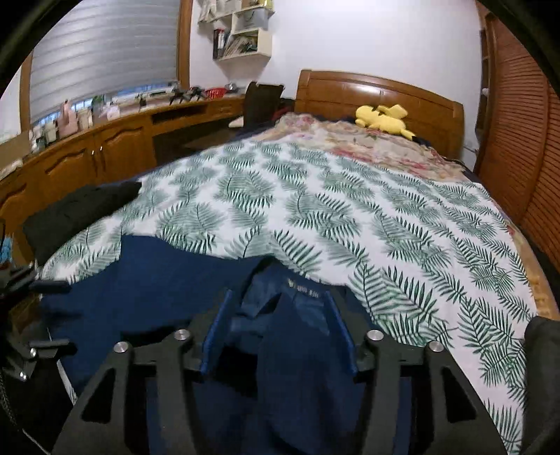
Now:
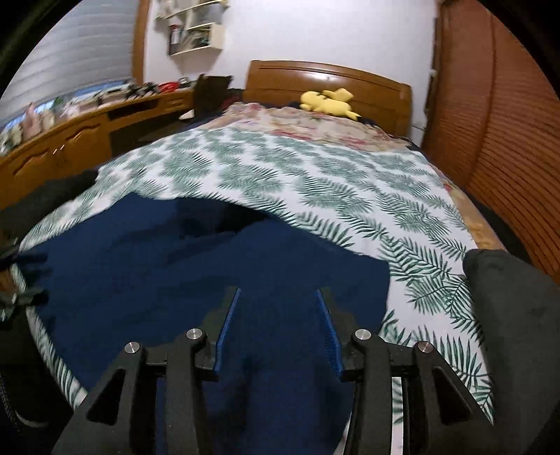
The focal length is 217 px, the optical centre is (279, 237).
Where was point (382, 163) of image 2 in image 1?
[447, 197]
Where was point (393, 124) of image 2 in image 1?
[446, 145]
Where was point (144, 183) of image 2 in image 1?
[197, 207]
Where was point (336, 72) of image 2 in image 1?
[388, 86]
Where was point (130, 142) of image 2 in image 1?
[175, 148]
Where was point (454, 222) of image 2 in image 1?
[517, 274]
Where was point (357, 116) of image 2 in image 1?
[412, 135]
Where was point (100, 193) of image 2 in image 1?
[144, 213]
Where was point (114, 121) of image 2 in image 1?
[158, 125]
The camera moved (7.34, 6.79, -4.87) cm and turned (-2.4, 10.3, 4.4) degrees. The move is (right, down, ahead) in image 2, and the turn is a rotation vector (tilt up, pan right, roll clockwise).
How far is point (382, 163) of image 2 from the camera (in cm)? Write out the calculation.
Same point in image 1: (447, 197)
Lens distortion: too large to triangulate
Depth ≈ 69.4 cm
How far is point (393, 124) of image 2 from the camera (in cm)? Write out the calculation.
Same point in image 1: (446, 145)
Lens distortion: too large to triangulate
Depth ≈ 140.1 cm
